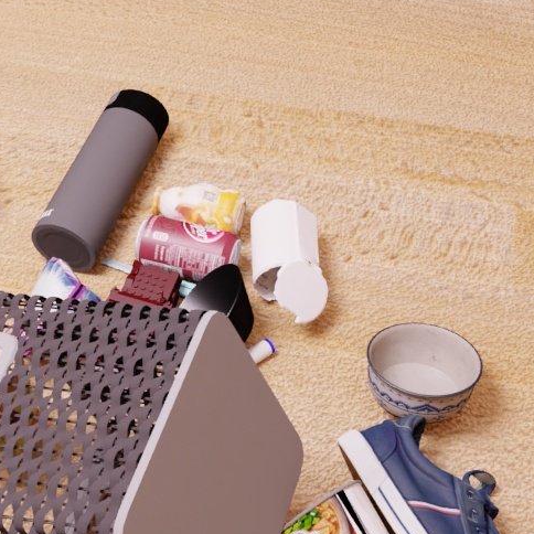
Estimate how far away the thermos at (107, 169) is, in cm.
124.3
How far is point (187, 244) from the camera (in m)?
1.15
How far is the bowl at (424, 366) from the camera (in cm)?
105.4
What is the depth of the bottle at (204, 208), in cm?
121.5
